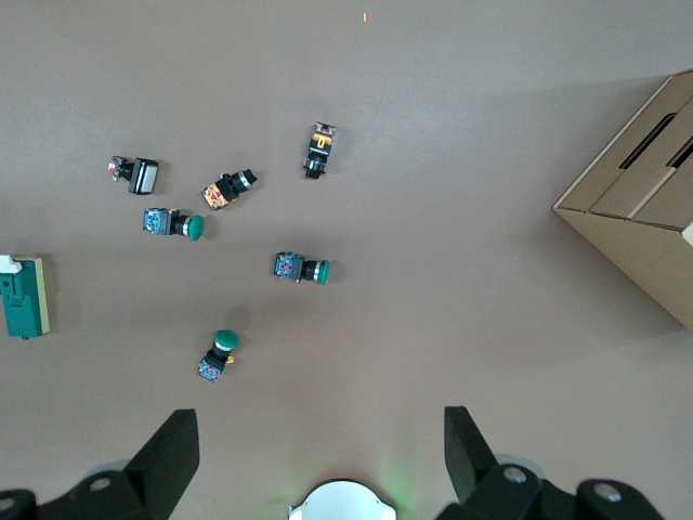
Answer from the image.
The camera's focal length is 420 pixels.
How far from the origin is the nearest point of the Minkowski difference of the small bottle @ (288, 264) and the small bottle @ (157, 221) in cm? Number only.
11.3
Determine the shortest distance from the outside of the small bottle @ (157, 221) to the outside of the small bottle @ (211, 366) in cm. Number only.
14.5
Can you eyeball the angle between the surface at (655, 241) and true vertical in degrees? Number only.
0
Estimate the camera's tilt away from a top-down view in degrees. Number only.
12
